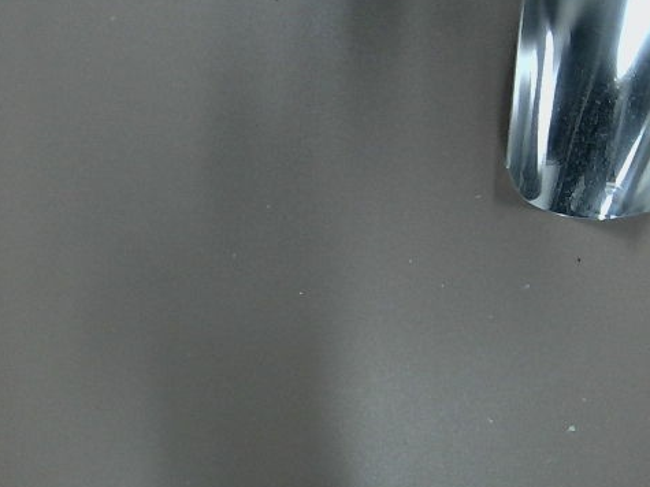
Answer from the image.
How far does the surface at (472, 40) lie from the point of view of this shot? Roughly is fine.
29 centimetres
What depth would a depth sensor at the camera report for the surface at (567, 356)? Roughly is fine.
30 centimetres
please estimate depth for the surface at (234, 471)
Roughly is fine.
31 centimetres
What's the camera depth reading for the surface at (504, 162)? Roughly is fine.
29 centimetres
the depth at the surface at (416, 41)? Roughly is fine.
29 centimetres
From this vantage point, how far off is the surface at (0, 196)? Roughly is fine.
31 centimetres
Let me know the depth of the surface at (565, 464). Roughly is fine.
30 centimetres
